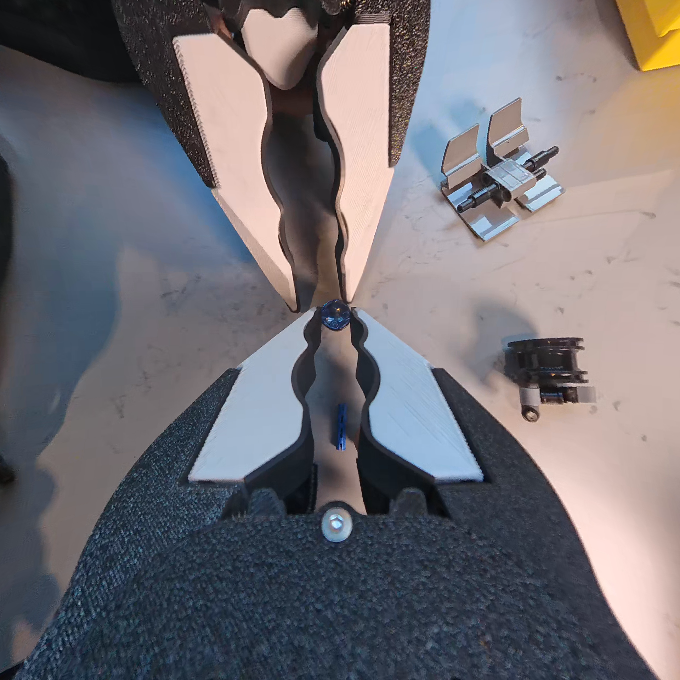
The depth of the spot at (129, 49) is 8.6 centimeters.
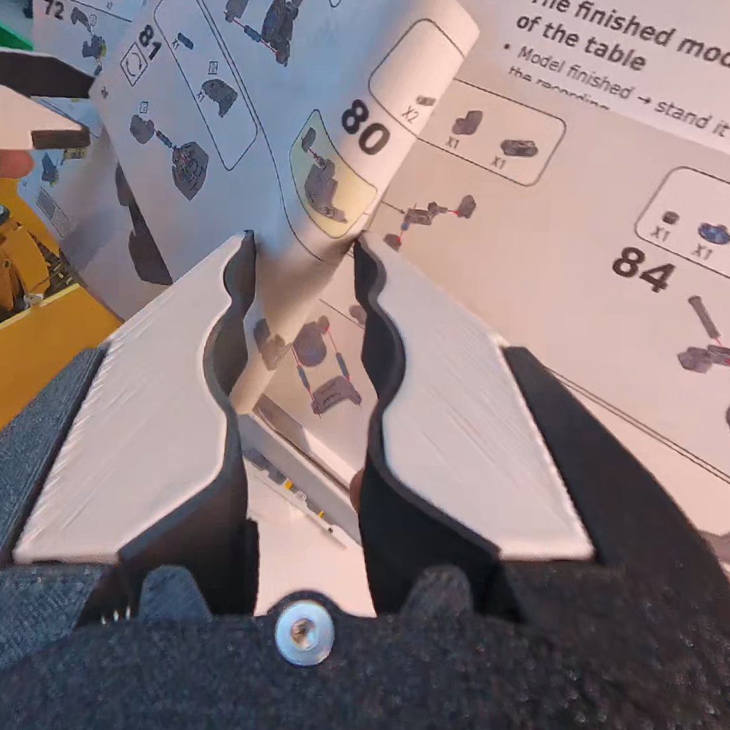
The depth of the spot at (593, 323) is 14.0 centimeters.
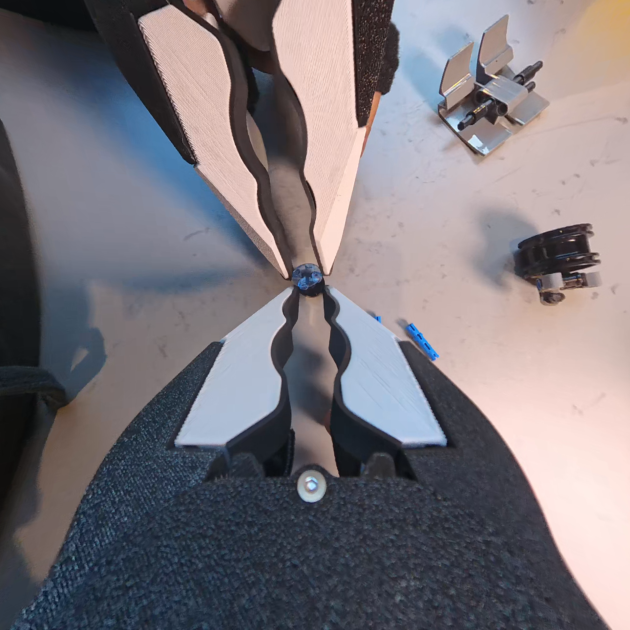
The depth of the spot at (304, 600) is 3.9 centimeters.
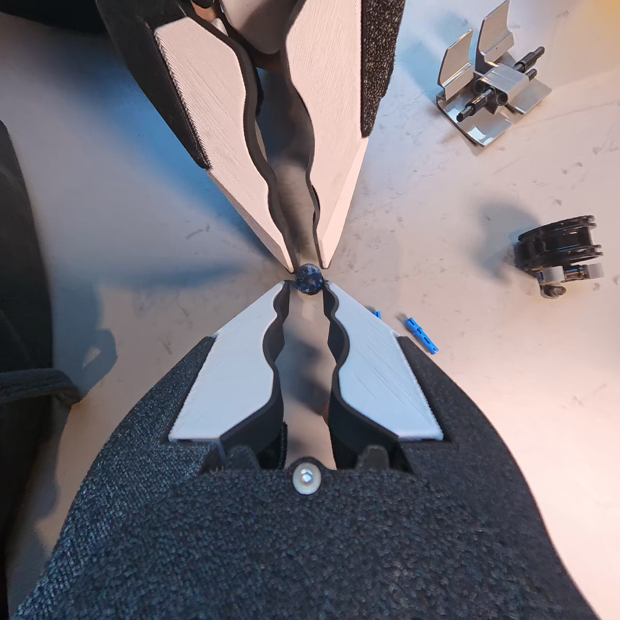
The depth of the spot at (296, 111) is 16.4 centimeters.
